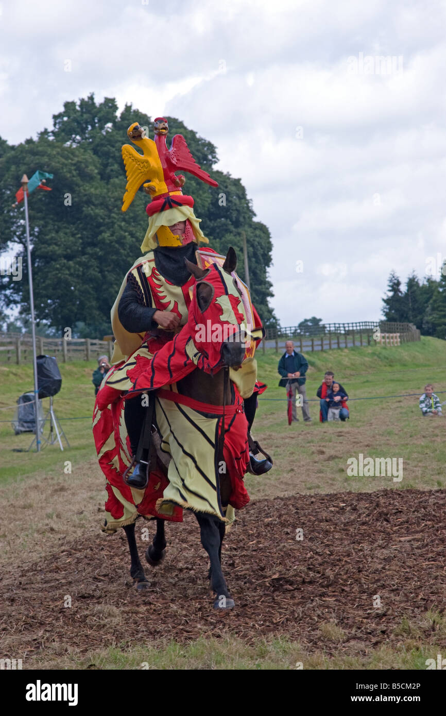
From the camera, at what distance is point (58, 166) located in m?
42.2

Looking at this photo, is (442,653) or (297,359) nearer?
(442,653)

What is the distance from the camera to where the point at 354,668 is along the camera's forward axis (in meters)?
4.09

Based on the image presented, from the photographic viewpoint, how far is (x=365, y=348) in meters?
45.8

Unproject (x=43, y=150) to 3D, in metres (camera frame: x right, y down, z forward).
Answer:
(-10.48, -12.10, 43.16)

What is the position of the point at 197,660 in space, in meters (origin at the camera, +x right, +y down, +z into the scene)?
(-0.15, 1.78, 4.34)

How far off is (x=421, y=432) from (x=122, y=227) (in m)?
29.9

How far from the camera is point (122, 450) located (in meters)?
6.06

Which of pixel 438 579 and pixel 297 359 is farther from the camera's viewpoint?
pixel 297 359

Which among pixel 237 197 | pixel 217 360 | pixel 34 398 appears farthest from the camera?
pixel 237 197

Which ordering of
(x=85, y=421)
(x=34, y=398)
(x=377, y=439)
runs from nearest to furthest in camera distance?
(x=377, y=439) → (x=34, y=398) → (x=85, y=421)

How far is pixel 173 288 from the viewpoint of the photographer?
231 inches

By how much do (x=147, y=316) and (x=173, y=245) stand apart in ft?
2.22

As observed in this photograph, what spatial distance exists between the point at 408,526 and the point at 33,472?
900 cm

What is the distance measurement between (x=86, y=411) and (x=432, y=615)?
21.9 m

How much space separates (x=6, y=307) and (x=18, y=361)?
14.6m

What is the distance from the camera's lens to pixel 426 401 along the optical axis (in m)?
17.3

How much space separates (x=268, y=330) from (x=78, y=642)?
4573cm

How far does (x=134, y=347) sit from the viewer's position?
634 centimetres

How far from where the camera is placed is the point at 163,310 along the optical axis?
231 inches

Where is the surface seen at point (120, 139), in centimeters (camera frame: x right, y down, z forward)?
(-673, -1429, 4844)

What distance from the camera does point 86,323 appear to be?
43500 mm
